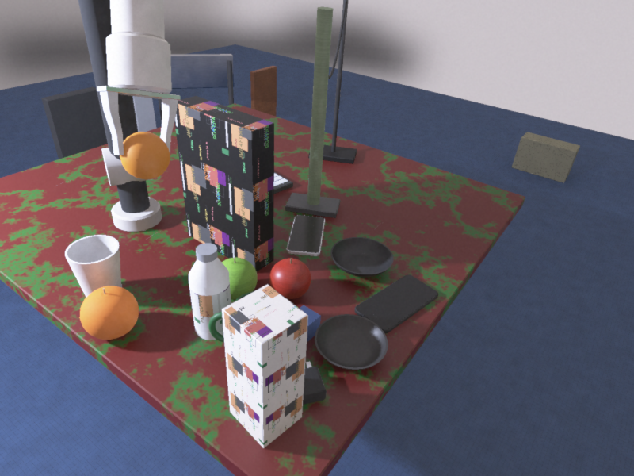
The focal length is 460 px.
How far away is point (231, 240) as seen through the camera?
33.97 inches

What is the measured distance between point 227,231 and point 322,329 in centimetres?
27.1

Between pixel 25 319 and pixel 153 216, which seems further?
pixel 25 319

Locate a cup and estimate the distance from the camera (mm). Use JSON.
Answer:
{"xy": [97, 270], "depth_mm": 722}

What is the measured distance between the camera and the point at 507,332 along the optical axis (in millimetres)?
2042

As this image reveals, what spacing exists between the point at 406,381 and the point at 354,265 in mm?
1061

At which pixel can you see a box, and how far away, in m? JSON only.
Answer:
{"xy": [227, 178], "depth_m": 0.790}

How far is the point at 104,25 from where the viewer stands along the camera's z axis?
2.353 feet

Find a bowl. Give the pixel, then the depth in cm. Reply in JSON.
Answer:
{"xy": [351, 341], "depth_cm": 72.8}

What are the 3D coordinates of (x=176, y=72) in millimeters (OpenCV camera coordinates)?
(-750, -881, 2433)

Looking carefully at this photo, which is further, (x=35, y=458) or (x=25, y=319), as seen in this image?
(x=25, y=319)

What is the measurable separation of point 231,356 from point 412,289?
0.409 meters

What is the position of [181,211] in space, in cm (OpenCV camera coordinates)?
(-30.6, -6.0, 102.9)

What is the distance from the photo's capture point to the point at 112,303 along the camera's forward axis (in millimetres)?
673

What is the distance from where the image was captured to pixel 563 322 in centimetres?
211.5

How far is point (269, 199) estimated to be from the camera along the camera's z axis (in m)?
0.810

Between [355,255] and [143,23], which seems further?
[355,255]

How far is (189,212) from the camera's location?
912 millimetres

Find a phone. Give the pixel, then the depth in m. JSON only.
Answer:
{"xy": [396, 302], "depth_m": 0.805}

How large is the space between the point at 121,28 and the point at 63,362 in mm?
1607

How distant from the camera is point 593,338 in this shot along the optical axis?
2.041 m
